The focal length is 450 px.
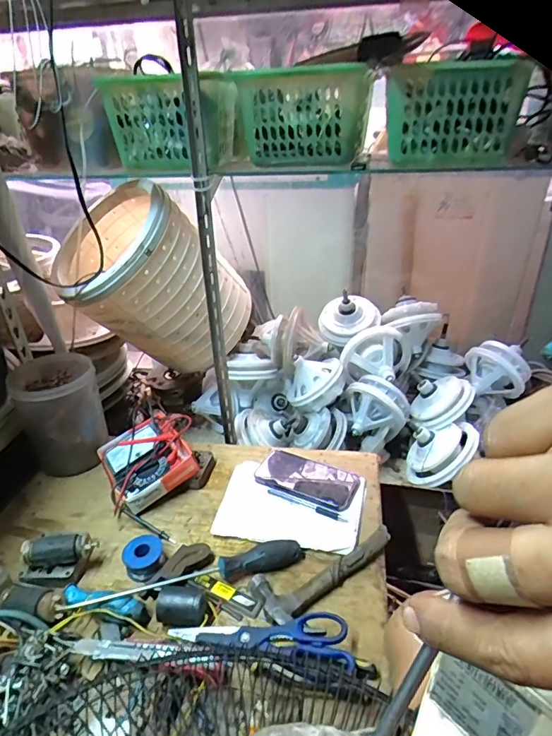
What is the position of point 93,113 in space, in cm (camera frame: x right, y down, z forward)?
(-30.7, -42.8, 76.4)

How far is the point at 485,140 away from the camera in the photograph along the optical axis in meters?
0.618

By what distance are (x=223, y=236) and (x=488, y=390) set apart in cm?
72.4

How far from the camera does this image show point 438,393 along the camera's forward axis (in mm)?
977

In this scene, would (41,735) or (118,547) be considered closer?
(41,735)

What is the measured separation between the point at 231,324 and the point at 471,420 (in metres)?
0.582

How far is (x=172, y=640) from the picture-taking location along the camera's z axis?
1.737ft

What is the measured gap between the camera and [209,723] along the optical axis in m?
0.466

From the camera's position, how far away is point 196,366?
104.4 centimetres

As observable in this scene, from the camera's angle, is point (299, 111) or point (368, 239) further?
point (368, 239)

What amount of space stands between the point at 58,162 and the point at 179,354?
1.394ft

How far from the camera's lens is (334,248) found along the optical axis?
1295 millimetres

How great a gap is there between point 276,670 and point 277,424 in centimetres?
52.0

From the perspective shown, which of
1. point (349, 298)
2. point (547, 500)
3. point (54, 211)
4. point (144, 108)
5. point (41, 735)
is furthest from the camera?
point (54, 211)

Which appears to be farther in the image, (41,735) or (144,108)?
(144,108)

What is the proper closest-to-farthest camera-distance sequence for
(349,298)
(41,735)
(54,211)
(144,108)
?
1. (41,735)
2. (144,108)
3. (349,298)
4. (54,211)

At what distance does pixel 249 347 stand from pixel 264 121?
510 millimetres

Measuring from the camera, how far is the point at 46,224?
124.4 centimetres

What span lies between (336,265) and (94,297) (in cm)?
74.4

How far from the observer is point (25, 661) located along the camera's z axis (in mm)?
484

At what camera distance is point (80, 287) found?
2.635ft

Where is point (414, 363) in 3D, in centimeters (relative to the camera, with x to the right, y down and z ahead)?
(33.4, -1.1, 109.3)

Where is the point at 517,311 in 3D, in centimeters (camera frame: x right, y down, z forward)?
(73.3, -17.0, 137.7)
